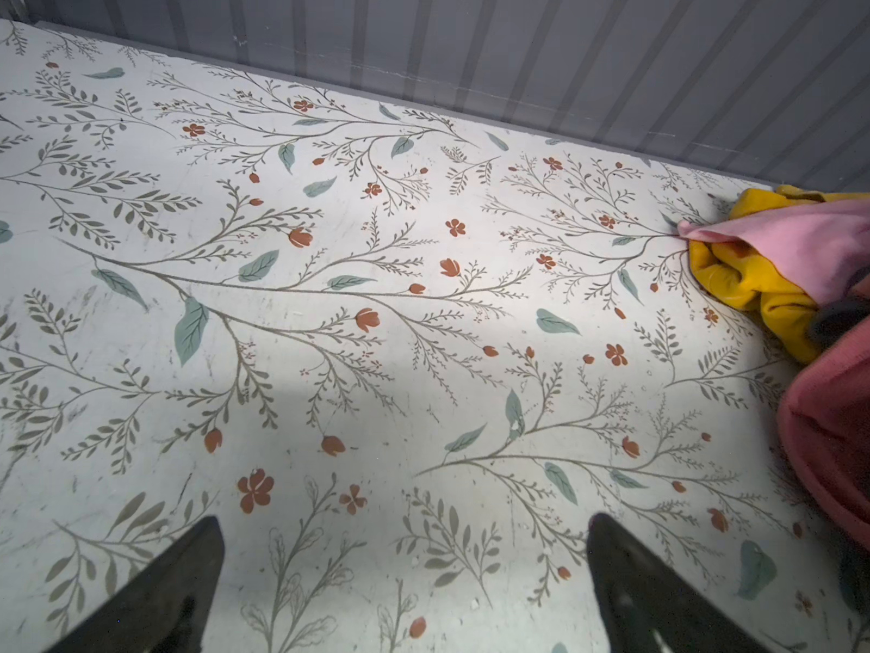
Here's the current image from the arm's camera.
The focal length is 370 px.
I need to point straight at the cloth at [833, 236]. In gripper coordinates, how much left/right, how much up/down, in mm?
right by 313 and up by 24

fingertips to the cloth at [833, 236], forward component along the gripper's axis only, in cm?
19.7

